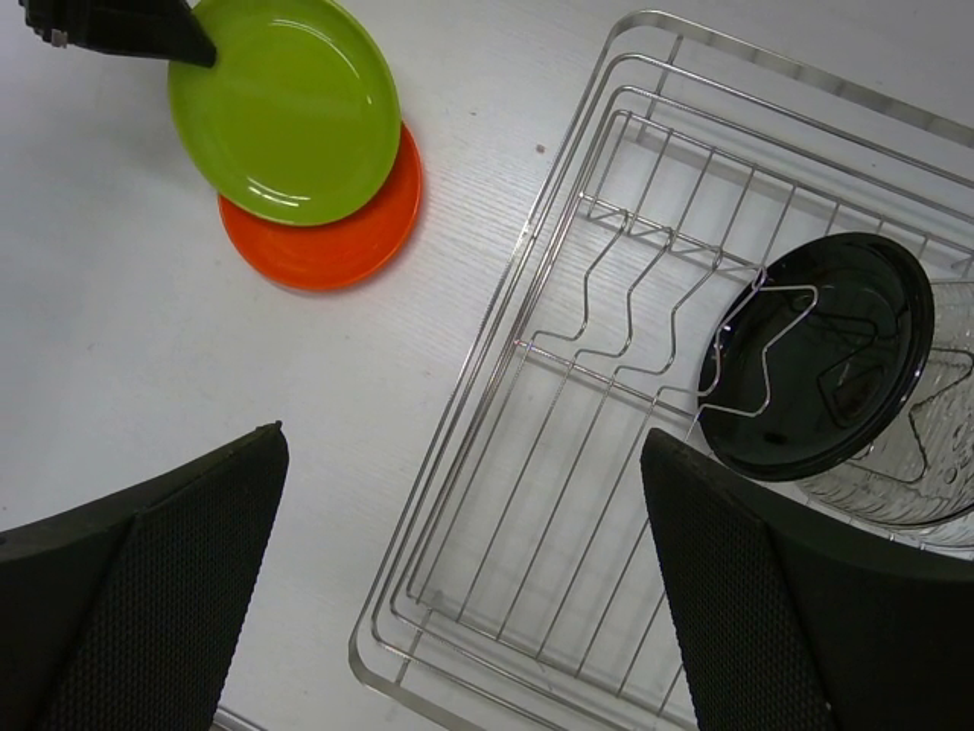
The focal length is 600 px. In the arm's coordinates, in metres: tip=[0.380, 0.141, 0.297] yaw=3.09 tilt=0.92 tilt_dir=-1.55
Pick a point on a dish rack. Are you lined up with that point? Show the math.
Dish rack: at (518, 503)
Where the gripper would land if lowered straight down: (516, 409)
Error right in the image ~ 0.002 m
Error up in the image ~ -0.068 m
Image right, in the arm's axes = (cos(yaw), sin(yaw)) = (cos(3.09), sin(3.09)) = (-0.999, 0.052)
Image up, in the arm's axes = (-sin(yaw), cos(yaw)) = (-0.052, -0.999)
Move = error right * image right + error up * image up = 0.002 * (-0.999, 0.052) + (-0.068) * (-0.052, -0.999) = (0.002, 0.068) m
Target = tip + move = (0.380, 0.141) + (0.002, 0.068) = (0.382, 0.209) m
Distance to move = sqrt(0.002**2 + 0.068**2) = 0.068 m
Lined up (within 0.02 m)? 0.068 >= 0.02, so no
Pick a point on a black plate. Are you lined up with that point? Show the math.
Black plate: at (822, 358)
Where the gripper would land if lowered straight down: (516, 409)
Error right in the image ~ 0.173 m
Error up in the image ~ 0.032 m
Image right, in the arm's axes = (cos(yaw), sin(yaw)) = (cos(3.09), sin(3.09)) = (-0.999, 0.052)
Image up, in the arm's axes = (-sin(yaw), cos(yaw)) = (-0.052, -0.999)
Move = error right * image right + error up * image up = 0.173 * (-0.999, 0.052) + 0.032 * (-0.052, -0.999) = (-0.174, -0.023) m
Target = tip + move = (0.380, 0.141) + (-0.174, -0.023) = (0.206, 0.118) m
Distance to move = sqrt((-0.174)**2 + (-0.023)**2) = 0.176 m
Lined up (within 0.02 m)? 0.176 >= 0.02, so no
